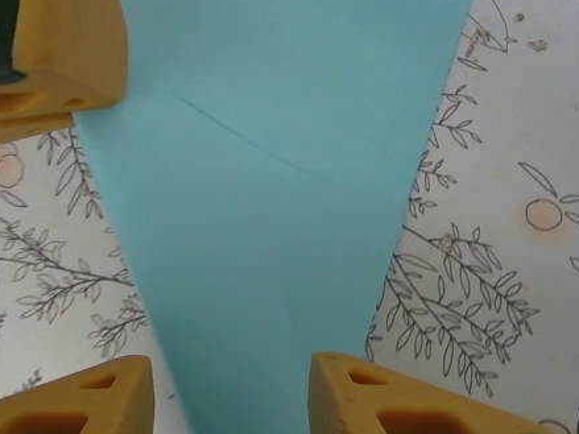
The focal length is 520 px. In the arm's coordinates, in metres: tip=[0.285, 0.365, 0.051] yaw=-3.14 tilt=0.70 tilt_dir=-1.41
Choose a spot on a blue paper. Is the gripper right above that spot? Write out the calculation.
Blue paper: at (296, 4)
Spot straight below the gripper: (250, 362)
Error right in the picture ≈ 0.014 m
Error up in the picture ≈ 0.096 m
Picture right, in the arm's axes = (cos(yaw), sin(yaw)) = (cos(-3.14), sin(-3.14)) = (-1.000, -0.002)
Picture up, in the arm's axes = (-sin(yaw), cos(yaw)) = (0.002, -1.000)
Move = error right × picture right + error up × picture up = 0.014 × (-1.000, -0.002) + 0.096 × (0.002, -1.000) = (-0.014, -0.096) m
Target = tip + move = (0.285, 0.365) + (-0.014, -0.096) = (0.271, 0.269) m
Length of the move = √((-0.014)² + (-0.096)²) = 0.097 m
Lined up (within 0.02 m)? 0.097 ≥ 0.02, so no
